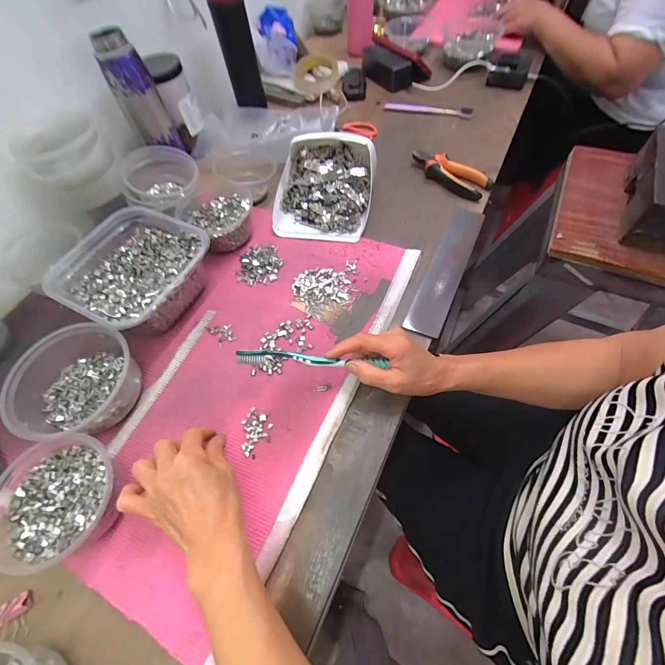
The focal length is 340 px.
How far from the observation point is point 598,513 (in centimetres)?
25.7

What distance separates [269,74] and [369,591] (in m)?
1.300

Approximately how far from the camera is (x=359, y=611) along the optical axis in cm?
84.5

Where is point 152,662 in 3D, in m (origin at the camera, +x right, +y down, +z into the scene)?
(-0.162, 0.298, 0.303)

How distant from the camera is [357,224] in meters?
0.531

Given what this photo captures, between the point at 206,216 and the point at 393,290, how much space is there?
1.071ft

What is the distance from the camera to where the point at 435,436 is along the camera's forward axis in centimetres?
61.0

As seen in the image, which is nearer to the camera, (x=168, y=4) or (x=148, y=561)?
(x=148, y=561)

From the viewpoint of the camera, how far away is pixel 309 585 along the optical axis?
322 mm

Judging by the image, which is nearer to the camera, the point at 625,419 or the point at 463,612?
the point at 625,419

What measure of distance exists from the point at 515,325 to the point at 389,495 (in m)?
0.431

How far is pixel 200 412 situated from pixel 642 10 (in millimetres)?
1121

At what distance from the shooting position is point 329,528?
34.9 cm

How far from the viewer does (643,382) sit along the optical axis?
0.270 metres

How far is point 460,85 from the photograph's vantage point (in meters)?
0.749

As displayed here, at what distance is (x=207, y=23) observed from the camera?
0.596 m

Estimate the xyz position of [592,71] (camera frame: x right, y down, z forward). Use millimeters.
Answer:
(602, -605, 778)

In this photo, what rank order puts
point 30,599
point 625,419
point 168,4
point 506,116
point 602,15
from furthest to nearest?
point 602,15
point 506,116
point 168,4
point 30,599
point 625,419

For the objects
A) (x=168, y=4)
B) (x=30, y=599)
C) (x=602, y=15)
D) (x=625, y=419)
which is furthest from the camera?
(x=602, y=15)

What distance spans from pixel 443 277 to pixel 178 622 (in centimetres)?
49.1

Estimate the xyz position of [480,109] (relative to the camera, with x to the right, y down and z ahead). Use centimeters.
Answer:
(31.0, -46.7, 70.3)

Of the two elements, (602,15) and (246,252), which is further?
(602,15)

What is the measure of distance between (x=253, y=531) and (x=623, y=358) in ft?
1.408
